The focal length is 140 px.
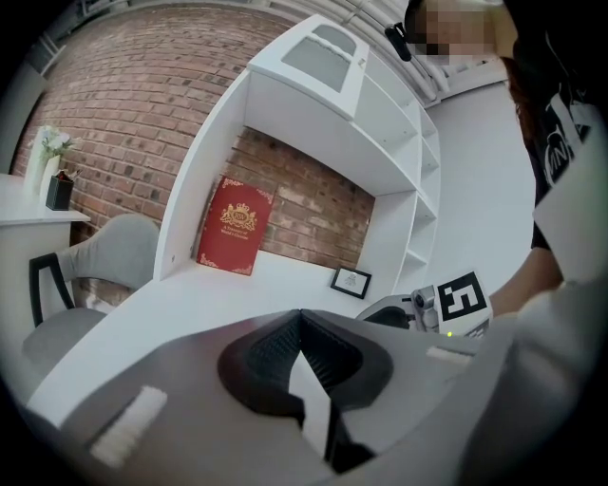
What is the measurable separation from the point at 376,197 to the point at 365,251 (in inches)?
11.29

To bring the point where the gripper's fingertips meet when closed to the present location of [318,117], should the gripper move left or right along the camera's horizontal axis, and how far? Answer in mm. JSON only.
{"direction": "right", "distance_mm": 43}

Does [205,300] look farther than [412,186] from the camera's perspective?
No

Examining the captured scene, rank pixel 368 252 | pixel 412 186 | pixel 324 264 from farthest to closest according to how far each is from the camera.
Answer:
pixel 324 264 → pixel 368 252 → pixel 412 186

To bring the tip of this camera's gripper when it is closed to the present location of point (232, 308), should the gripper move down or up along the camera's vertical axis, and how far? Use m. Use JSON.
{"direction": "down", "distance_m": 0.075}

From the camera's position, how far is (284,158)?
0.564 m

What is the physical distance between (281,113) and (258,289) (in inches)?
20.38

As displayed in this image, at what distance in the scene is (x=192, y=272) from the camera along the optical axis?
0.305 metres

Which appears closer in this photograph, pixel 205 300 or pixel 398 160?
pixel 205 300

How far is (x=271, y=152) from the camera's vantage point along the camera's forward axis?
1.767 ft

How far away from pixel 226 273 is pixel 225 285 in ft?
0.243

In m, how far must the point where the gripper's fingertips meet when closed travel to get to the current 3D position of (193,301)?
0.228

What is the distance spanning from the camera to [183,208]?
0.245 metres

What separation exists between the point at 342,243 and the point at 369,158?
1.408ft

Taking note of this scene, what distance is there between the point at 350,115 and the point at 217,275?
556 mm

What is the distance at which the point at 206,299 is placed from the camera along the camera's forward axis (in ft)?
0.763

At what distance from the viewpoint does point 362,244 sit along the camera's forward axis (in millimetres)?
799

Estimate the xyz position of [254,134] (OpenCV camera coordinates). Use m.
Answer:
(-0.193, -0.443, 0.499)

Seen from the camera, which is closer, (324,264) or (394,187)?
(394,187)

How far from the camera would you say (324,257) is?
704 millimetres

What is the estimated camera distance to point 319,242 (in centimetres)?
68.3

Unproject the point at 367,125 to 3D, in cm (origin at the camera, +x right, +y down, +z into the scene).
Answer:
(33.9, -58.8, 57.5)

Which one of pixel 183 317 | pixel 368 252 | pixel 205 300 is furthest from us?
pixel 368 252

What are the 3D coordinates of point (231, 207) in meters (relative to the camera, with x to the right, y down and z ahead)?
(-0.205, -0.099, 0.394)

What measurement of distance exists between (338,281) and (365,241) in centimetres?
24.5

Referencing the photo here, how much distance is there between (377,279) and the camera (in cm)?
55.4

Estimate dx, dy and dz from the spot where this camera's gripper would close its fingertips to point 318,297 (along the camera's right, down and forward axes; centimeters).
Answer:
(5.1, 13.4, 33.7)
